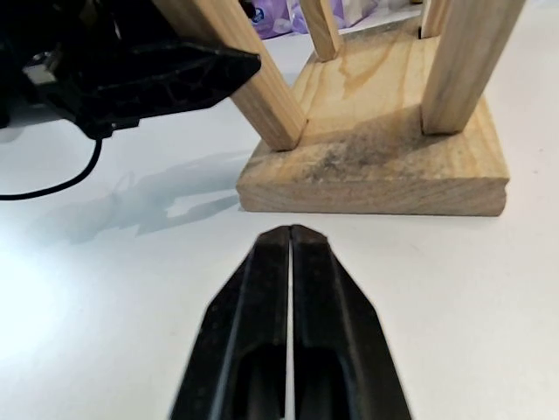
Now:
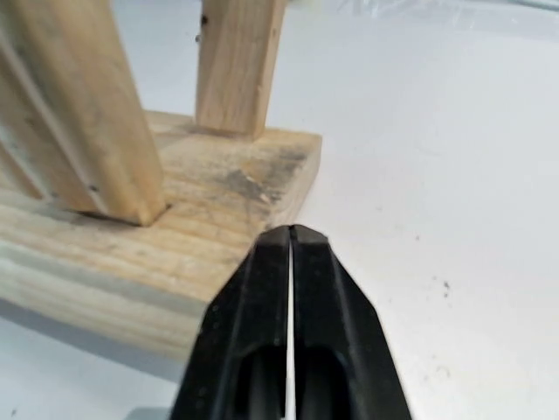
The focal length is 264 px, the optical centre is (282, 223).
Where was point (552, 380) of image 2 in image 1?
out of view
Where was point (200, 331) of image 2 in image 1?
on the gripper
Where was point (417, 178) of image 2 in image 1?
out of view
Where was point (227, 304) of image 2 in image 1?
on the gripper
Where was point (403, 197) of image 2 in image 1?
out of view
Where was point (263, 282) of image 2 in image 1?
on the gripper
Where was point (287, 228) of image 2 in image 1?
on the gripper
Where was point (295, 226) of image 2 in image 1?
on the gripper
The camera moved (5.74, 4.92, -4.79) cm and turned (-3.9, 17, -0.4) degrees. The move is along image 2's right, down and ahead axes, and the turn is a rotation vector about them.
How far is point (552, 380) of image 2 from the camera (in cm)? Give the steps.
Same point in image 1: out of view, so can't triangulate
Estimated depth ≈ 10.0 cm
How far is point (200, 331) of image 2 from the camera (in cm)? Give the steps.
Same point in image 1: it moves with the camera, so can't triangulate
Estimated depth ≈ 6.0 cm
